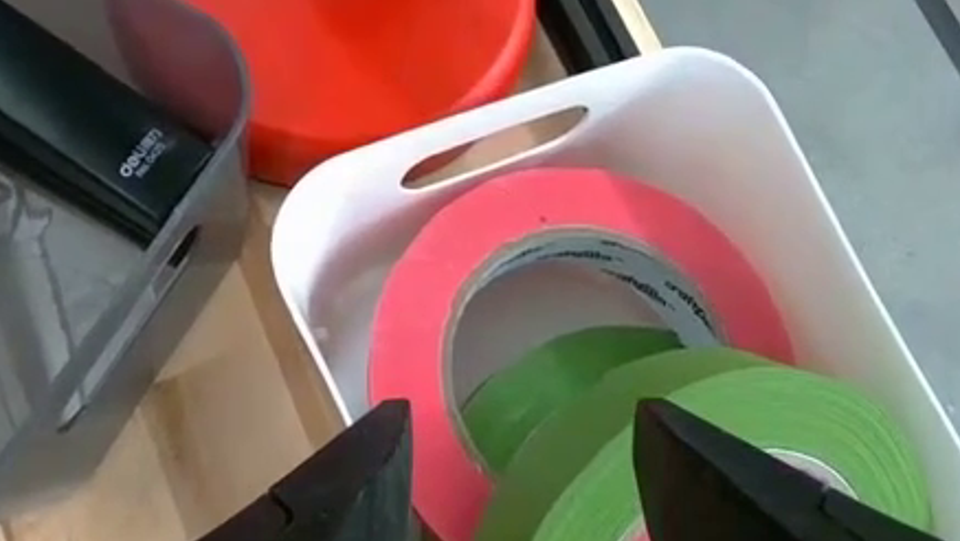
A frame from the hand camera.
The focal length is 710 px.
How should I move — left/right, up/down — so the gripper aims at the black stapler near (1, 69) (m)? Answer in a sentence. Answer: Getting the TCP in line with the black stapler near (1, 69) takes 0.135 m left and 0.048 m up.
Please tell me the depth of the black stapler near (1, 69) as seen from the camera. (Unit: m) Answer in a sentence. Answer: The black stapler near (1, 69) appears at a camera distance of 0.188 m.
What is the projected distance from the fingertips to the white tub near (750, 170) along the approach direction (m)? Answer in a sentence. Answer: Only counting the approach direction, the white tub near (750, 170) is forward of the fingertip plane by 0.108 m.
Lateral offset direction of the white tub near (750, 170) relative to the TCP: left or right? Answer in a sentence. Answer: The white tub near (750, 170) is positioned to the gripper's right.
I'm the arm. In my wrist camera, how far is the white tub near (750, 170) above or below where I'm pointing (m)? Answer in a sentence. Answer: On the wrist cam picture, the white tub near (750, 170) is away from where the fingers aim, vertically, by 0.020 m up.
